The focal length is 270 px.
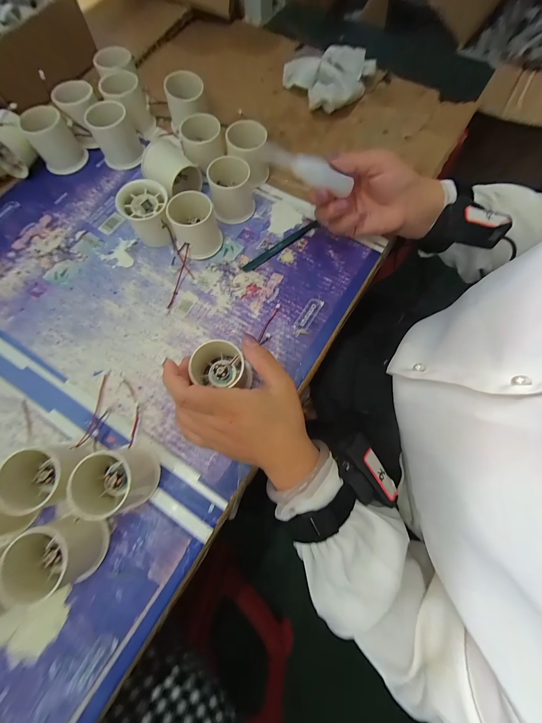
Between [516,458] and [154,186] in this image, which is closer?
[516,458]

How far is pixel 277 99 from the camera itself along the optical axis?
0.428 m

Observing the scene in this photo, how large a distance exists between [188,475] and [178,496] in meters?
0.020

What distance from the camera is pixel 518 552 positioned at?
0.146 m

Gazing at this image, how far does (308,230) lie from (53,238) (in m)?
0.321

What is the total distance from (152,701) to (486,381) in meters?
0.546

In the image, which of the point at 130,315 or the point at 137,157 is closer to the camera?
the point at 130,315

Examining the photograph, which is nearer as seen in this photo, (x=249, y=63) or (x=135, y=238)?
(x=135, y=238)

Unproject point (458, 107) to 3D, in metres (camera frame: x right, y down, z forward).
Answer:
(0.287, -0.389, 0.408)

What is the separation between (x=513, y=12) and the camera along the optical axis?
1.001 m

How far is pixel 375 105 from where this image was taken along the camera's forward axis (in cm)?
41.6

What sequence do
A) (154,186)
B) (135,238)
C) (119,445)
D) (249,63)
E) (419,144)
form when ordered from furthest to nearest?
(249,63) > (419,144) > (135,238) > (154,186) > (119,445)

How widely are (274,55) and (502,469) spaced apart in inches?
26.04

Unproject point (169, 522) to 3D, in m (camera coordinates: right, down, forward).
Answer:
(-0.096, 0.152, 0.252)

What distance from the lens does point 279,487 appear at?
23.7cm

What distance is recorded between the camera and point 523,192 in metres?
0.287

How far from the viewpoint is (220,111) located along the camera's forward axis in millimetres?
410

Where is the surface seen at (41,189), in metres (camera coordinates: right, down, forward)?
(-0.308, -0.231, 0.358)

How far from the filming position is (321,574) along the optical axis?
23.7 cm

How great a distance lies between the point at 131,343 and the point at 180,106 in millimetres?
315

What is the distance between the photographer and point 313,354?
300 millimetres

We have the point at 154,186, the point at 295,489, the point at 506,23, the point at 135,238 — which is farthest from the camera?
the point at 506,23

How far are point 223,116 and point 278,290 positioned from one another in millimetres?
318
